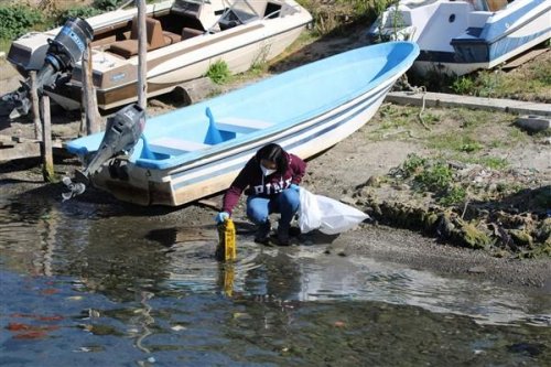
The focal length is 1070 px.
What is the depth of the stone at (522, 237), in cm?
989.1
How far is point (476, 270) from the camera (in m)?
9.56
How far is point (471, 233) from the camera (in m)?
10.04
